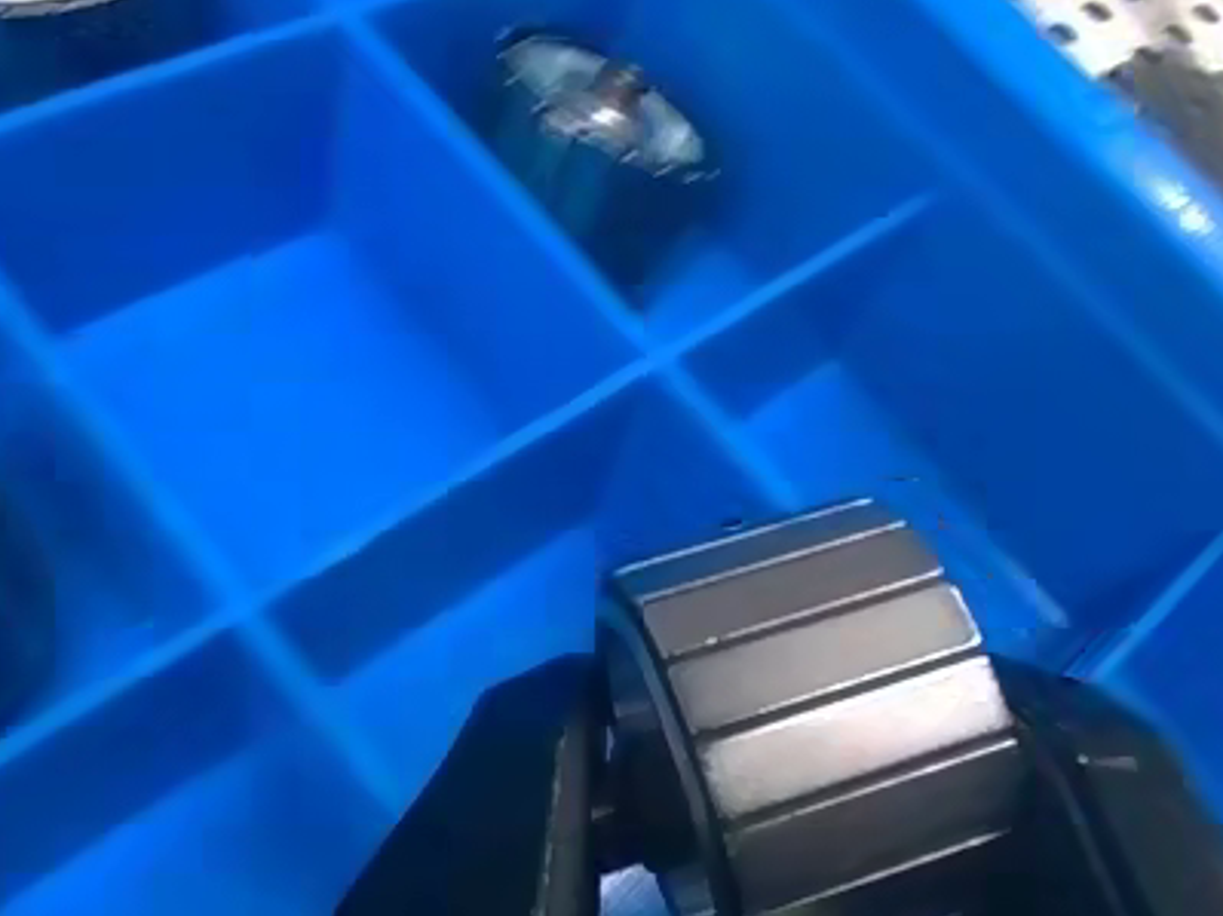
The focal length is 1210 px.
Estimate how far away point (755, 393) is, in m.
0.160
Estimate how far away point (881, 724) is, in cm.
7.6
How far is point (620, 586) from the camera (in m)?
0.083
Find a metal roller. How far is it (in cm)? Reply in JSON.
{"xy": [816, 749], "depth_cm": 7.5}
